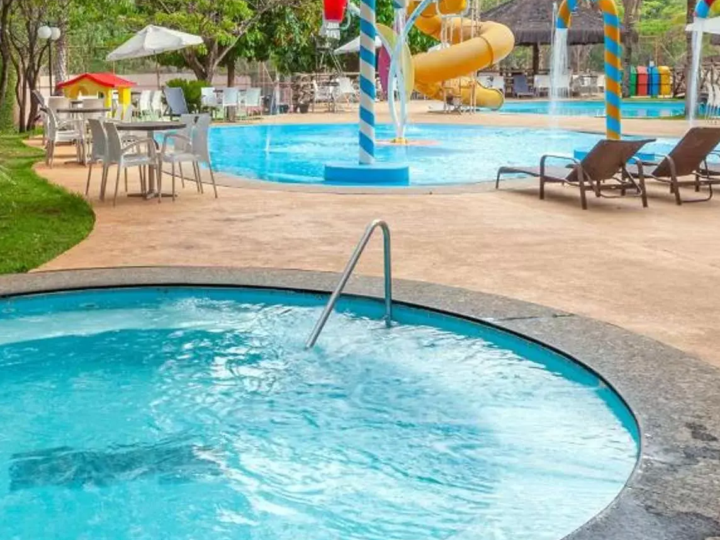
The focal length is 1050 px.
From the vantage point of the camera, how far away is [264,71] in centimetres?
3629

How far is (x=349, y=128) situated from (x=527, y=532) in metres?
21.3

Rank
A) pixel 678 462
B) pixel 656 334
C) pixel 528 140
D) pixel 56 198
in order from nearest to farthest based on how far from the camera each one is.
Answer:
1. pixel 678 462
2. pixel 656 334
3. pixel 56 198
4. pixel 528 140

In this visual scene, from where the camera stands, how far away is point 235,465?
468cm

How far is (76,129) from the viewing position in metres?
16.5

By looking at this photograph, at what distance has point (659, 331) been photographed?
5.79m

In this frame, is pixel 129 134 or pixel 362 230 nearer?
pixel 362 230

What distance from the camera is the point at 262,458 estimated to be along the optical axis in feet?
15.7

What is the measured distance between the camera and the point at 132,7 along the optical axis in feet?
79.1

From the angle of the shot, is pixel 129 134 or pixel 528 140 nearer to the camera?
pixel 129 134

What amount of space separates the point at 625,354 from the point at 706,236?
13.9 ft

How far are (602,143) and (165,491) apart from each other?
727cm

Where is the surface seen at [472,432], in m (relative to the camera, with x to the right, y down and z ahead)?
(0.52, 0.75, 4.98)

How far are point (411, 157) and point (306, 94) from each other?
1287 cm

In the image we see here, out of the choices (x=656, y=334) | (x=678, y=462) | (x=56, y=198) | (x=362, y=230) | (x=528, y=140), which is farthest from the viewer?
(x=528, y=140)

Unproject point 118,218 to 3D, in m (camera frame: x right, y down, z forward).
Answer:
(-2.30, -0.51, 10.00)

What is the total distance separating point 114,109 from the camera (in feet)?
54.1

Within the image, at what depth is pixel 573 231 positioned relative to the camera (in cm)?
925

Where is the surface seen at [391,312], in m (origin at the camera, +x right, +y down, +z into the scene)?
(0.19, 0.24, 6.30)

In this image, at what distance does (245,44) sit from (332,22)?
247 inches

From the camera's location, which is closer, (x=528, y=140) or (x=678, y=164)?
(x=678, y=164)

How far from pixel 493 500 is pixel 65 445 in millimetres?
1984

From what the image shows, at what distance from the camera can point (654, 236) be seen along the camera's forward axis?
352 inches
